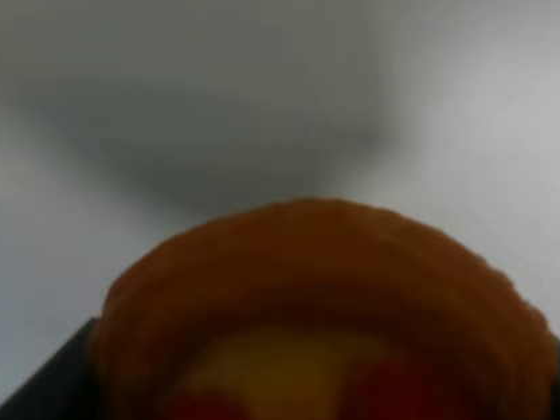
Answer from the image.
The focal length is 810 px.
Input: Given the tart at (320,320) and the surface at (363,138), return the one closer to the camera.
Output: the tart at (320,320)
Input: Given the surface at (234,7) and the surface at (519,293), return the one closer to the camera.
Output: the surface at (234,7)
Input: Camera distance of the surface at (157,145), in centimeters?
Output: around 16.4 cm
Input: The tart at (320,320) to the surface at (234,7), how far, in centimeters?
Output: around 7.5 cm
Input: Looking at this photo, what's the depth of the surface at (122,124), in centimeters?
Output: around 16.3 cm
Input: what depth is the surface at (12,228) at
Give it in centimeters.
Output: around 17.5 cm
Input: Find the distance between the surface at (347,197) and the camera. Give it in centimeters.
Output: around 16.6 cm
